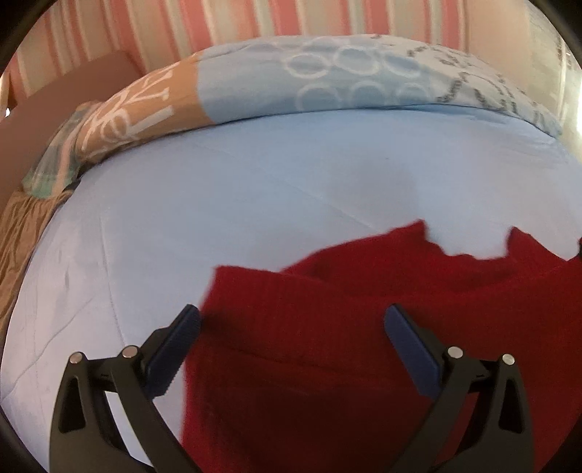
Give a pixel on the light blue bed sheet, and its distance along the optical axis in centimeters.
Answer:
(218,204), 25.2 centimeters

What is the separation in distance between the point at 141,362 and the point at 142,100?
58.5cm

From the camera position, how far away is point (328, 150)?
0.291 meters

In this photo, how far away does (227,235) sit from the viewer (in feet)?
0.715

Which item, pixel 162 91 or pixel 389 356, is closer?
pixel 389 356

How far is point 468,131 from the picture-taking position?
0.981 ft

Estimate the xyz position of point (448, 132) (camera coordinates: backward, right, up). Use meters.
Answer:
(-0.298, 0.284, 0.193)

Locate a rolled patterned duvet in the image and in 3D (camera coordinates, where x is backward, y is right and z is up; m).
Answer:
[327,76], at (-0.342, 0.069, 0.309)

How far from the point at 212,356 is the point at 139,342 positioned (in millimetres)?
103

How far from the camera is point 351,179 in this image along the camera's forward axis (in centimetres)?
24.3

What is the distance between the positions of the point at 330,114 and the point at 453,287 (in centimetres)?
36.7

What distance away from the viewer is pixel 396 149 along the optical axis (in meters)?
0.274

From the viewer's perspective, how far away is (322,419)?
3.66 inches

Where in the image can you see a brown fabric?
(18, 233)

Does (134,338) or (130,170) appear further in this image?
(130,170)

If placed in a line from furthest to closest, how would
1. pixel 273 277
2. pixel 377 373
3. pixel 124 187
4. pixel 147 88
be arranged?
pixel 147 88 > pixel 124 187 > pixel 273 277 > pixel 377 373

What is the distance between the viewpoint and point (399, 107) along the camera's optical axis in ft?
1.206

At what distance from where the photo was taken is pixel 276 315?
0.126 metres

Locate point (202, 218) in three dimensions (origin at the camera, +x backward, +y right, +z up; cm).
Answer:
(-24.0, -10.1, 2.3)

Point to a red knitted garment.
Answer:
(327, 328)

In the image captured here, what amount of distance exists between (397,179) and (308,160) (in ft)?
0.380
